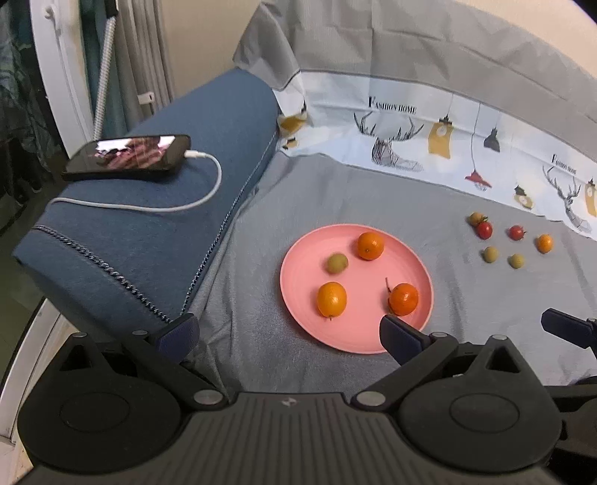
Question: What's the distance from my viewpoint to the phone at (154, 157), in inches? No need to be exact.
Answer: 10 inches

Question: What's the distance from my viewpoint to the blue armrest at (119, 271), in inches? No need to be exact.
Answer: 8 inches

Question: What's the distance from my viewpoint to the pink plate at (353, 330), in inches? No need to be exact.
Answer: 12 inches

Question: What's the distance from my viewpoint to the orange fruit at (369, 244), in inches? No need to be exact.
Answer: 14 inches

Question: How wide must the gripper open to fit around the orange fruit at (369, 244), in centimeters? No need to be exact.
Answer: 4 centimeters

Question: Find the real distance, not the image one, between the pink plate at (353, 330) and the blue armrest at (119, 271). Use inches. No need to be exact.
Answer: 10 inches

